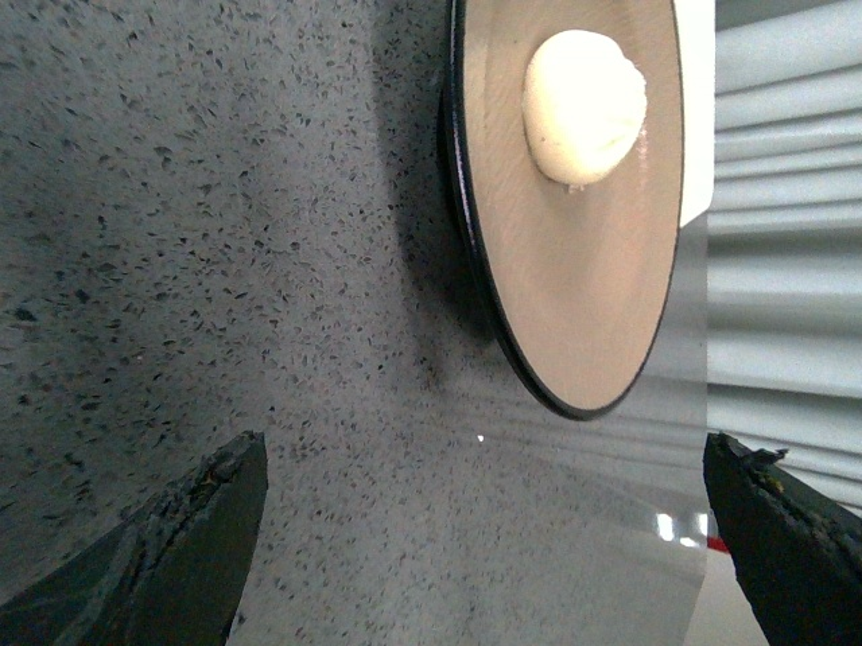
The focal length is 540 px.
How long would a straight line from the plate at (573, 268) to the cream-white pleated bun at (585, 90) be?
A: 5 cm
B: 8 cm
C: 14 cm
B
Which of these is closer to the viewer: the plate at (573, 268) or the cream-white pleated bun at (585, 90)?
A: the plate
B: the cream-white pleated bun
B
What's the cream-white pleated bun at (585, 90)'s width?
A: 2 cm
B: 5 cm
B
